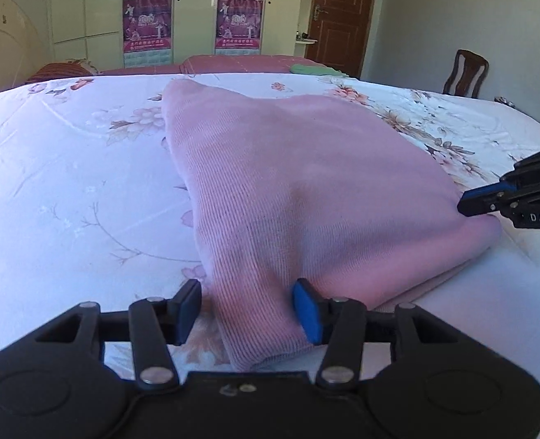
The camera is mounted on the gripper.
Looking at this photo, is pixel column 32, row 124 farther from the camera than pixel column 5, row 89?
No
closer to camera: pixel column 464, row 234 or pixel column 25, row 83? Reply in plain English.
It looks like pixel column 464, row 234 is nearer.
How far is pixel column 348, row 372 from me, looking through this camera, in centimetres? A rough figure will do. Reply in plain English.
About 6cm from the camera.
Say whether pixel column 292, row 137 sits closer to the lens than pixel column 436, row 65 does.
Yes
